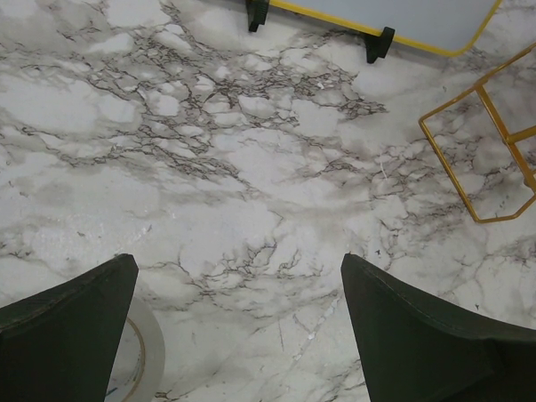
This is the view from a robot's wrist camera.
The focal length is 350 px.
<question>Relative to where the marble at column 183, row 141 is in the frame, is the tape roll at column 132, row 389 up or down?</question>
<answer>Down</answer>
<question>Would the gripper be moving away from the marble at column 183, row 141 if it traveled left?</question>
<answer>No</answer>
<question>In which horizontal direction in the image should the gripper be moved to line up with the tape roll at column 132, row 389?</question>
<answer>Left</answer>
